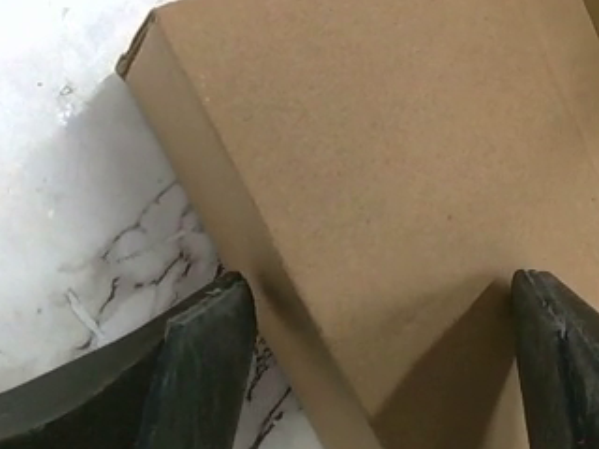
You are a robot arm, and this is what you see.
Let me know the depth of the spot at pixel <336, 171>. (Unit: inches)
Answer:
about 5.2 inches
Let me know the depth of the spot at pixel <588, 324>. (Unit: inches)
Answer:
about 4.1 inches
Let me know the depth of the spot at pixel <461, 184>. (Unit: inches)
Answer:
about 5.6 inches
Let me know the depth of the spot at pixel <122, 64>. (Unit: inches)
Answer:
about 6.5 inches
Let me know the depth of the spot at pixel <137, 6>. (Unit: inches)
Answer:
about 6.9 inches
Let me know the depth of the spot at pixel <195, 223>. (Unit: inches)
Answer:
about 7.0 inches
